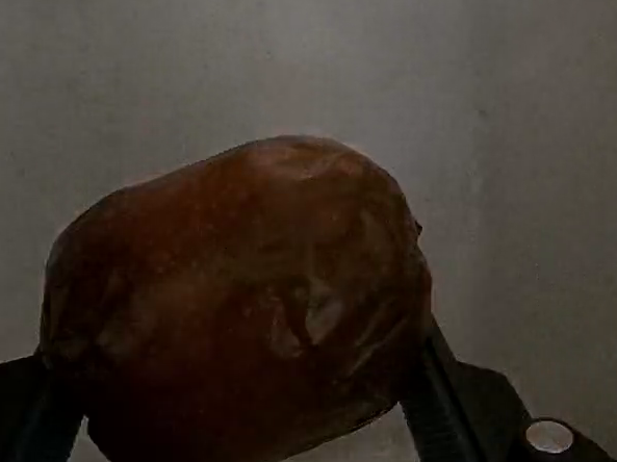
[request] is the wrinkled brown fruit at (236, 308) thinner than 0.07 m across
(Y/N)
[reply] Y.
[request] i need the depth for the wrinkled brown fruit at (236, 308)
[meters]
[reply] About 0.077 m.
